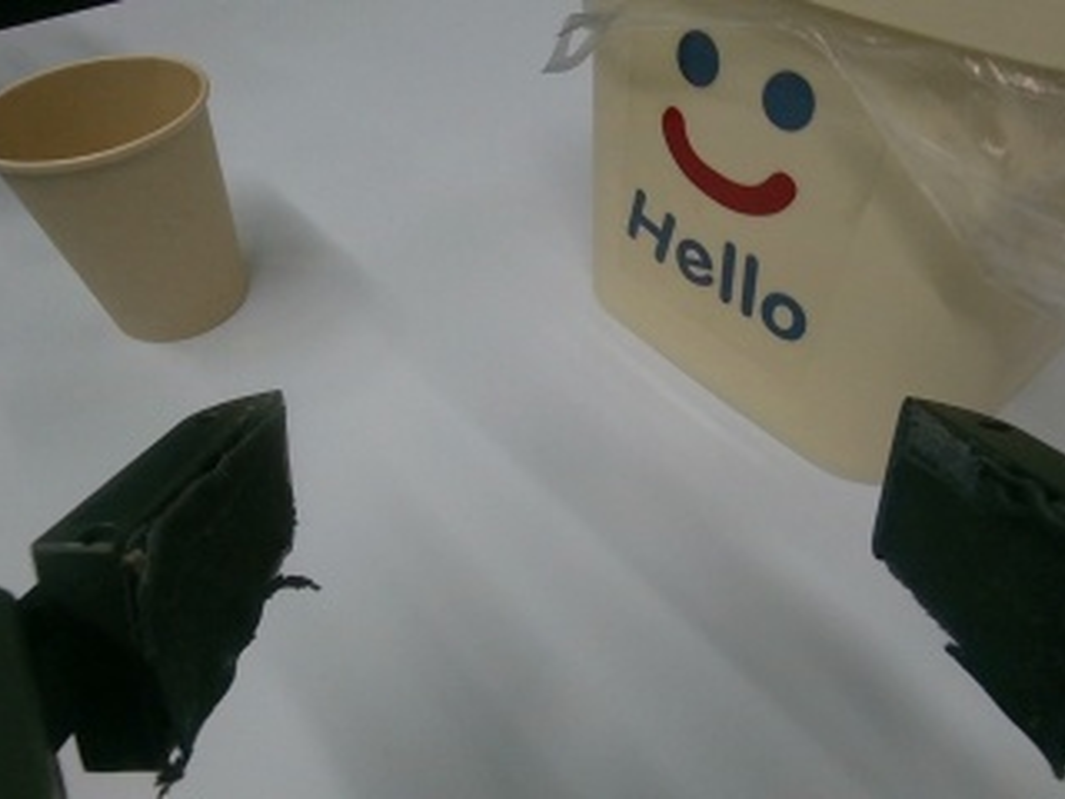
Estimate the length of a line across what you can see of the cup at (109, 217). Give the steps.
Real size ≈ 9.7 cm
Endpoints: (78, 66), (135, 336)
Size in pixels = sqrt((135 - 78)^2 + (336 - 66)^2) = 276 px
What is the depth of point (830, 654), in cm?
18.8
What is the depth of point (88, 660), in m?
0.062
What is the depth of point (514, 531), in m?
0.216
